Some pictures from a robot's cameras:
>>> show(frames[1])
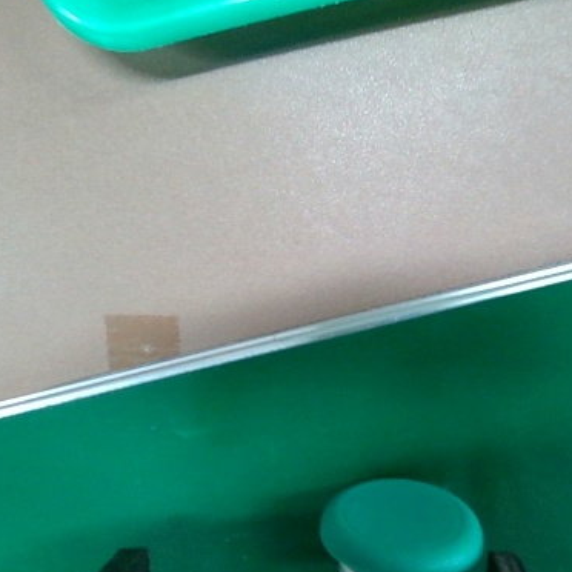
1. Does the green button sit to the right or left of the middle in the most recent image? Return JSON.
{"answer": "right"}
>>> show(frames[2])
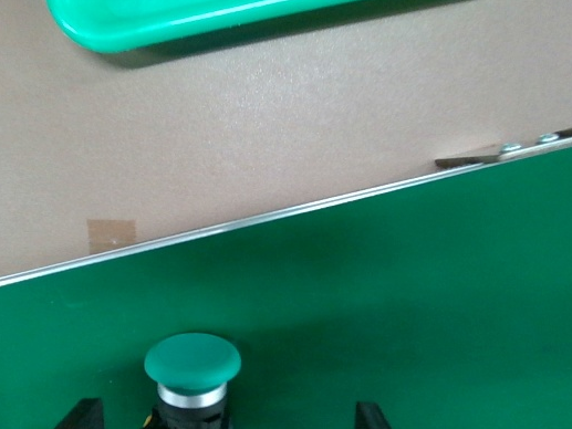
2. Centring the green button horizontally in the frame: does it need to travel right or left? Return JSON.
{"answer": "right"}
